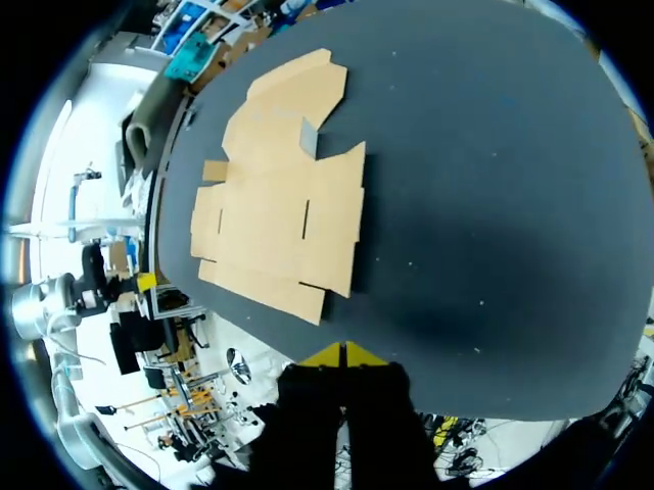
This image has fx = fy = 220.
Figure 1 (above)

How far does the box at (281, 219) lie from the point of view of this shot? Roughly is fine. The box at (281, 219) is at a depth of 25 cm.
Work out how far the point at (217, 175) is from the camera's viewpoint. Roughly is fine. The range from the camera to the point at (217, 175) is 30 cm.
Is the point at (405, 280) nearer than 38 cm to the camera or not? Yep
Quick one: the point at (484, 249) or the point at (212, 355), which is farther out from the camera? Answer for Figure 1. Of the point at (212, 355) and the point at (484, 249), the one sitting further away is the point at (212, 355).
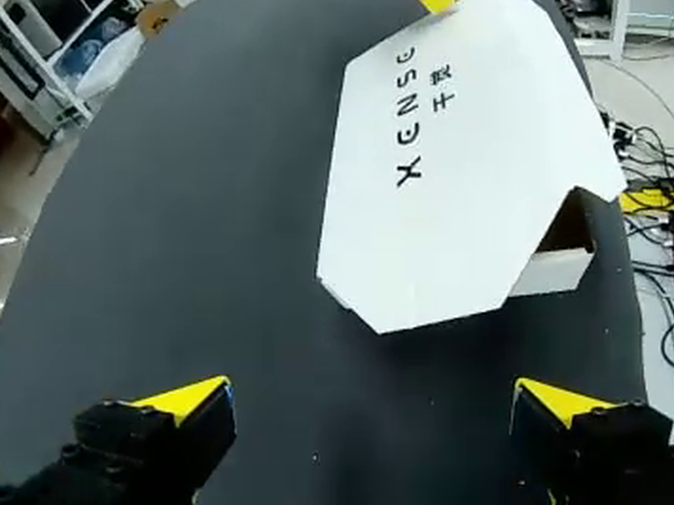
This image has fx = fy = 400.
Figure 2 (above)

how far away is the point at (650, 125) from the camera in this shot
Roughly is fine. Judging by eye, the point at (650, 125) is 101 cm from the camera.
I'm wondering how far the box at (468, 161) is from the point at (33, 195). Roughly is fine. The 3D distance between the point at (33, 195) and the box at (468, 161) comes to 335 cm.
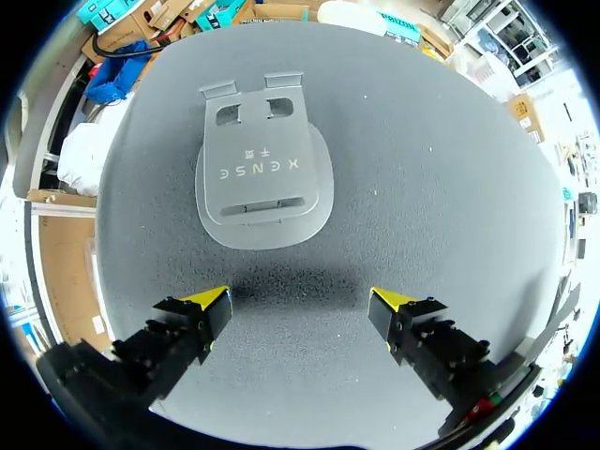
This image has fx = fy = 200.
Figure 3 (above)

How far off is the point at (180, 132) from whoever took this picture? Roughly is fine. From the viewpoint of this photo, the point at (180, 132) is 11 cm away.
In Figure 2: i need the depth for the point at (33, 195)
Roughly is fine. The image puts the point at (33, 195) at a depth of 243 cm.
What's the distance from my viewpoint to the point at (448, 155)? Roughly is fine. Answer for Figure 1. The point at (448, 155) appears at a camera distance of 16 cm.
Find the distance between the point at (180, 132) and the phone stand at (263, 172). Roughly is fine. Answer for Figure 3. The vector from the point at (180, 132) to the phone stand at (263, 172) has a length of 8 cm.
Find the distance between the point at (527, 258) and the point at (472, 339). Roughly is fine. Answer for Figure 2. The distance of the point at (527, 258) from the point at (472, 339) is about 8 cm.
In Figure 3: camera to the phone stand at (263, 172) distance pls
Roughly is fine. The range from the camera to the phone stand at (263, 172) is 10 cm.
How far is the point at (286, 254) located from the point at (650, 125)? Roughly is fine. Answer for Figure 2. From the point at (286, 254) to the point at (650, 125) it is 139 cm.
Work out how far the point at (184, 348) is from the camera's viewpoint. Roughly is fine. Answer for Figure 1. Relative to the camera, the point at (184, 348) sits at a depth of 210 cm.
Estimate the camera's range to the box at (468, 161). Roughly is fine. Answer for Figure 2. The range from the camera to the box at (468, 161) is 17 cm.
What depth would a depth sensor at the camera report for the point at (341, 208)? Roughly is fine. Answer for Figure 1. Relative to the camera, the point at (341, 208) sits at a depth of 21 cm.
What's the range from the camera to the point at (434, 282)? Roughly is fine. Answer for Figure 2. Measured from the camera, the point at (434, 282) is 16 cm away.
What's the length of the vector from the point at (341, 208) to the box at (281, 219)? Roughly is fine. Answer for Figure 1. The real-world distance between the point at (341, 208) and the box at (281, 219) is approximately 8 cm.
